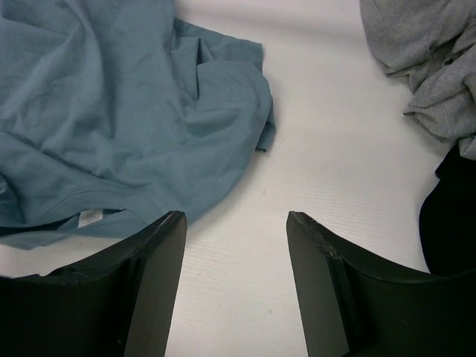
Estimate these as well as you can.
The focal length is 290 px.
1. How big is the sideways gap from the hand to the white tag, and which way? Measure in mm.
From here, 165mm to the left.
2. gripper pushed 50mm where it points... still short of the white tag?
yep
